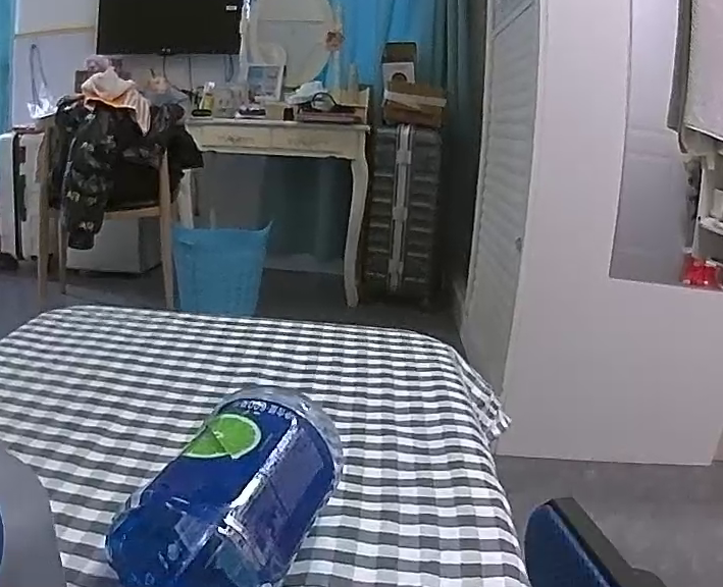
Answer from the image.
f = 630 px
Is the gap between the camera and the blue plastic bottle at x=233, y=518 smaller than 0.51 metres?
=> yep
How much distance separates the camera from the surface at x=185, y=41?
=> around 2632 millimetres
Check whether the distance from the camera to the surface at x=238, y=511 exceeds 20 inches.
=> nope
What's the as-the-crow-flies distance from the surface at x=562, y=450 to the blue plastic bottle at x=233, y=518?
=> around 1339 millimetres
